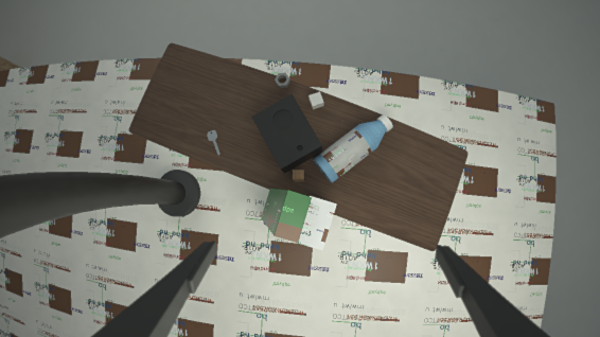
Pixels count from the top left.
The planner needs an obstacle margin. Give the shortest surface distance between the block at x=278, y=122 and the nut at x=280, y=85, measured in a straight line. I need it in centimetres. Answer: 4.0 cm
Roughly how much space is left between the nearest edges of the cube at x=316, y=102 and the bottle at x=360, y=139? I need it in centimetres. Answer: 7.3 cm
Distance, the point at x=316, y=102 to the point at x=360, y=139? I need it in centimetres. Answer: 11.3 cm
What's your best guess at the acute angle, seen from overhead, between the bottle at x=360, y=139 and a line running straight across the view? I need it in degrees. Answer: 38 degrees
